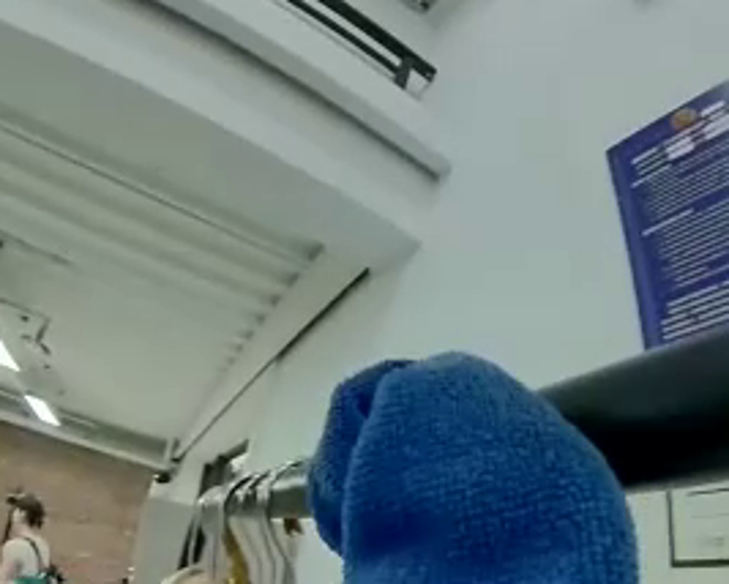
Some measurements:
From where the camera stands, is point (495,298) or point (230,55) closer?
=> Point (495,298)
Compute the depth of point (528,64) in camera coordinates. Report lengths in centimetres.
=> 113.9 cm
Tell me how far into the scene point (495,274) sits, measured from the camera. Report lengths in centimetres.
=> 80.7 cm
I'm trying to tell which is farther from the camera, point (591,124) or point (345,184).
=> Point (345,184)
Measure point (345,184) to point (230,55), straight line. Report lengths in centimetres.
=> 48.6 cm
